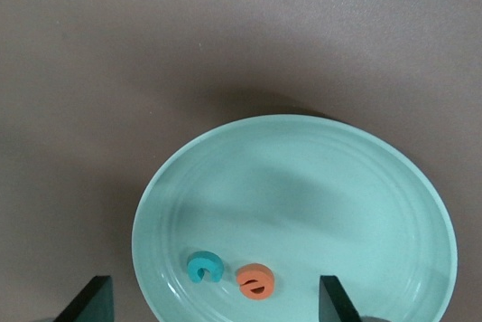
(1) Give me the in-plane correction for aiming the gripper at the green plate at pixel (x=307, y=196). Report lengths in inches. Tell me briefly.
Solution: About 2.1 inches to the right and 1.1 inches up.
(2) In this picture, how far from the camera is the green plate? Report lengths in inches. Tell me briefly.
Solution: 8.8 inches or so.
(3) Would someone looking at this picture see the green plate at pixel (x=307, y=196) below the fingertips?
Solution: No.
